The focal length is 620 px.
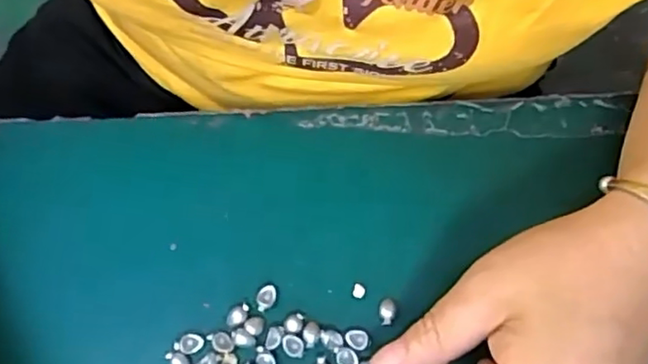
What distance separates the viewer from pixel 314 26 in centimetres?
24.2

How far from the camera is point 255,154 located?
28.6 cm

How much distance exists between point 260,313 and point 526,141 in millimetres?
143

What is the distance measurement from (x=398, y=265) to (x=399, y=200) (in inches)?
1.16

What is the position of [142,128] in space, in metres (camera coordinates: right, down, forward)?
(-0.084, -0.025, 0.289)

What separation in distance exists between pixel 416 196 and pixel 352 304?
5.6 cm

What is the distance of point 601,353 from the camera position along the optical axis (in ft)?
0.63

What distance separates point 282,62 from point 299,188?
2.21 inches

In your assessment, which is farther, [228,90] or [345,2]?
[228,90]

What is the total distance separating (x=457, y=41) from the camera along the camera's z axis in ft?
0.77

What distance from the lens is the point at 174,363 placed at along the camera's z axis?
251 millimetres

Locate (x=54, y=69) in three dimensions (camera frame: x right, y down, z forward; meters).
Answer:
(-0.190, -0.079, 0.438)

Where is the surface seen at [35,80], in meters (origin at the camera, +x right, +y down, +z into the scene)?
(-0.204, -0.072, 0.440)

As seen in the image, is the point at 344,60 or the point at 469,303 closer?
the point at 469,303

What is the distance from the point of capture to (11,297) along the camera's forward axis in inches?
10.38

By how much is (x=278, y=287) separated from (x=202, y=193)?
55 mm

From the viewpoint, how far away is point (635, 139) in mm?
252

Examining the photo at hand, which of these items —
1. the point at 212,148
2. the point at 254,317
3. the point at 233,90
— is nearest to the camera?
the point at 254,317

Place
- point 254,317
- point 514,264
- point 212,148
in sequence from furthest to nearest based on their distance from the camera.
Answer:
point 212,148, point 254,317, point 514,264

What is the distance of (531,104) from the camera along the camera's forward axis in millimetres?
293

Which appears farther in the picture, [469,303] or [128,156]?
[128,156]

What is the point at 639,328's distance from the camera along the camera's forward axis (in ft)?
0.66

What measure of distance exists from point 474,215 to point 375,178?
46 mm
